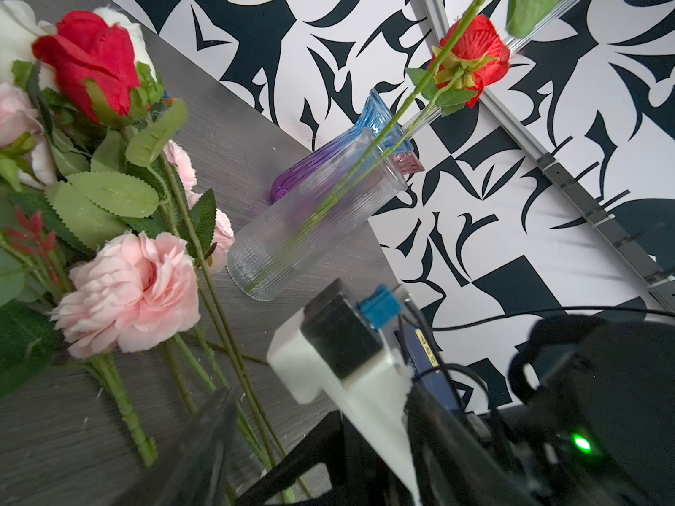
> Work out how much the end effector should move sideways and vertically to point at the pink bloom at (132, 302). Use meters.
0.090 meters left / 0.000 meters up
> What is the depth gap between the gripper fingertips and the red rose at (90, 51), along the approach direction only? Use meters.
0.097 meters
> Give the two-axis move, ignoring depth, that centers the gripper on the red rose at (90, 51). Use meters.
0.106 meters left / 0.103 meters up
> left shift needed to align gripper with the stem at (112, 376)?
yes
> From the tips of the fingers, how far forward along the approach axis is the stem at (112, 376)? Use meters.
0.067 meters
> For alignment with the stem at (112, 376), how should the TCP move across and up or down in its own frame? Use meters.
0.131 meters left / 0.066 meters down
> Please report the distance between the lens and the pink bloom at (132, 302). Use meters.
0.139 meters
